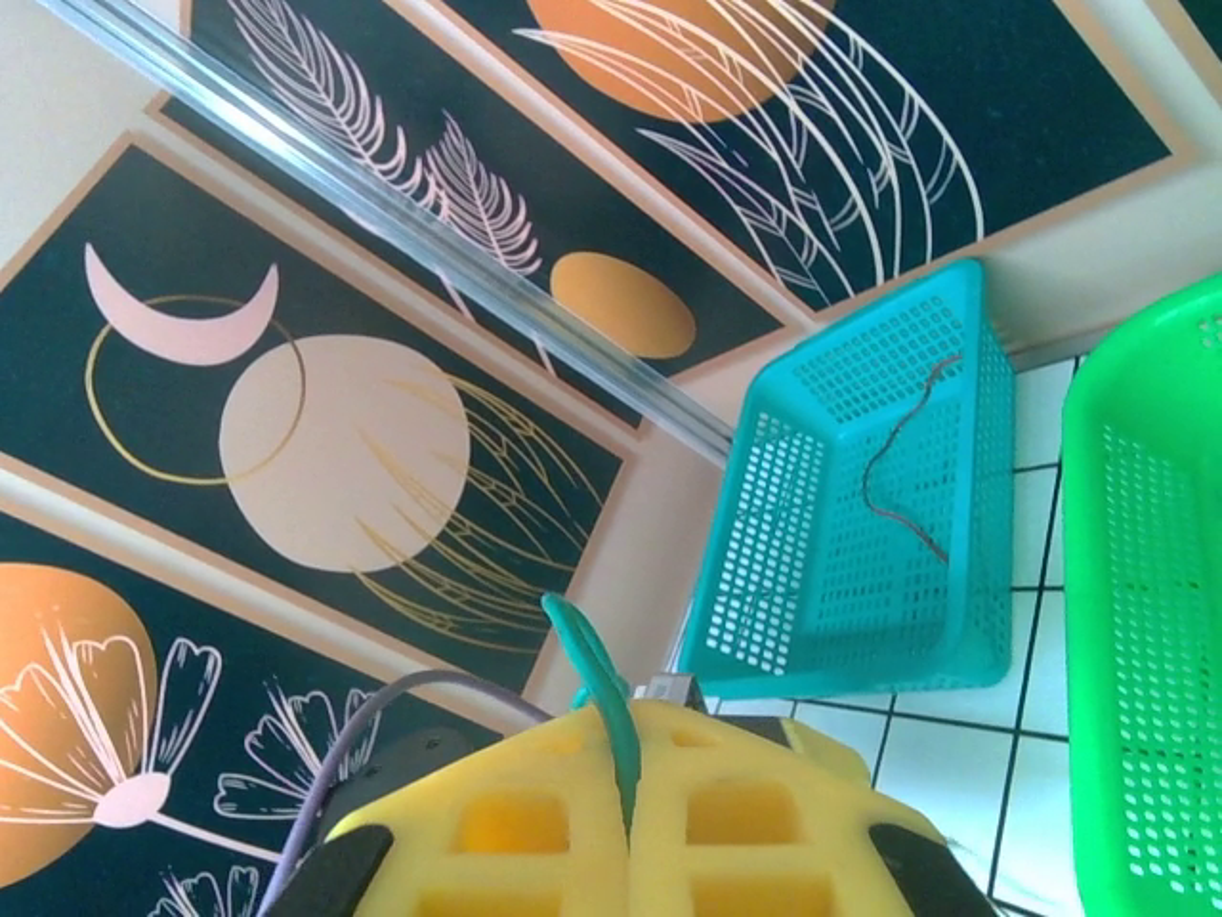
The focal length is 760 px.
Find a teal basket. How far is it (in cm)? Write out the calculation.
Pixel: (821, 600)
Opposite edges: (724, 478), (1010, 481)
Size in pixels = sqrt((1010 - 724)^2 + (481 - 478)^2) = 286 px
Actual size ≈ 24.6 cm
Distance = focal length * actual size / size in pixels = 760 * 24.6 / 286 = 65.4 cm
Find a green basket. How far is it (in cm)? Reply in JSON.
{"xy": [1142, 405], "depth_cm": 44.5}
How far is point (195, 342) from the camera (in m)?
0.722
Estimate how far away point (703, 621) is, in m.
0.644
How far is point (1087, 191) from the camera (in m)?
0.510
